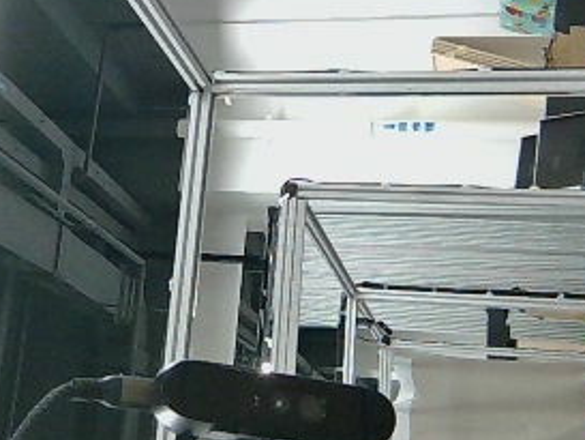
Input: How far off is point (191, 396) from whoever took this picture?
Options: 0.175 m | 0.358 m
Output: 0.358 m
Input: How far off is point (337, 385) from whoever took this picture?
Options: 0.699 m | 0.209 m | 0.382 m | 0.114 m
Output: 0.382 m
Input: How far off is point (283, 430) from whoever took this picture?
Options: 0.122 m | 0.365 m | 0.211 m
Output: 0.365 m
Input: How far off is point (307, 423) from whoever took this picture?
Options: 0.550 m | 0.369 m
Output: 0.369 m
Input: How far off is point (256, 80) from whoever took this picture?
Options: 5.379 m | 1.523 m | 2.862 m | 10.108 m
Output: 1.523 m
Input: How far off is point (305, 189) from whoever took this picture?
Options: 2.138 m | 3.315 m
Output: 2.138 m
